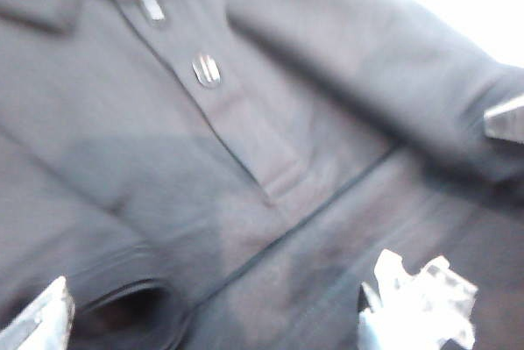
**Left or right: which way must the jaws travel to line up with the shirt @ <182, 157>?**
left

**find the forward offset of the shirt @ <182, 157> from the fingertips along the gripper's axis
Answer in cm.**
8.7

